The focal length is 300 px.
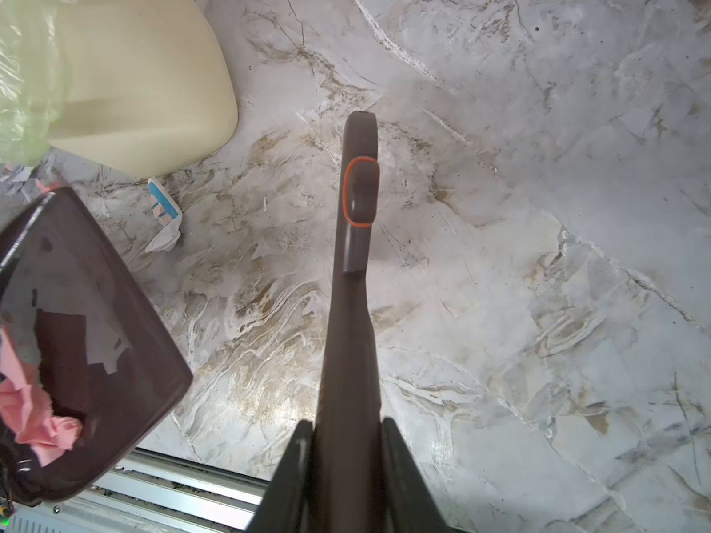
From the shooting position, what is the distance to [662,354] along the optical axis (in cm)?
29.9

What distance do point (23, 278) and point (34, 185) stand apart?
1.285ft

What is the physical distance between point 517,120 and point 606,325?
0.221m

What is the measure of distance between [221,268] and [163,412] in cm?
23.0

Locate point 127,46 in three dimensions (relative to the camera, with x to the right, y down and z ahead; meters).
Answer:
(-0.182, -0.164, 0.232)

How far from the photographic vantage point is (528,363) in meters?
0.316

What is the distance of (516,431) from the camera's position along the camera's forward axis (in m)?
0.312

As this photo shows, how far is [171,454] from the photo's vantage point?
37.1cm

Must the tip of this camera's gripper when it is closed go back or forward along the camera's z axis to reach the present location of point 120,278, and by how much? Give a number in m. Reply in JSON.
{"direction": "forward", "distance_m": 0.091}

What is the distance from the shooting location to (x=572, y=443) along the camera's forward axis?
304mm

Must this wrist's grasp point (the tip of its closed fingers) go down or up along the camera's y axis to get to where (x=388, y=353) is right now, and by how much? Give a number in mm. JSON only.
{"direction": "down", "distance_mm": 42}

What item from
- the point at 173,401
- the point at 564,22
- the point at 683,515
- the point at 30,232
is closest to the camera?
the point at 173,401

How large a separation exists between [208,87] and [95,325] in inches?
10.47

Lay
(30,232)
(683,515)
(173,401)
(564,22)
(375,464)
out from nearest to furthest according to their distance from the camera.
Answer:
1. (375,464)
2. (173,401)
3. (30,232)
4. (683,515)
5. (564,22)

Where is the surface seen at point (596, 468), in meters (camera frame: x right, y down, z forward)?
(0.232, 0.183, 0.299)

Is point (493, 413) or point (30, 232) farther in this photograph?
point (493, 413)

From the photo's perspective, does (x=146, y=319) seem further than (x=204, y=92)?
No

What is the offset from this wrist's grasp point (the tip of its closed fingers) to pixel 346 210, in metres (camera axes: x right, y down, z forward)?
(0.000, -0.075, 0.049)

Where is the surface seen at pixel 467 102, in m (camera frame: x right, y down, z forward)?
(0.129, -0.177, 0.350)

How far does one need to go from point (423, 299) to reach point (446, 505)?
0.200 metres

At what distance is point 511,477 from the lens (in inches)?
12.18

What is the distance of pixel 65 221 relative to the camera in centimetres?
19.3

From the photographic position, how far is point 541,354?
315 millimetres

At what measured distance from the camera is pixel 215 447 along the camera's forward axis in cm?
36.3

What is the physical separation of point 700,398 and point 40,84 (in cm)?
58.3

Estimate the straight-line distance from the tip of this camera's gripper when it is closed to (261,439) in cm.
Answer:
31.5

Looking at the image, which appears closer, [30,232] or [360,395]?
[360,395]
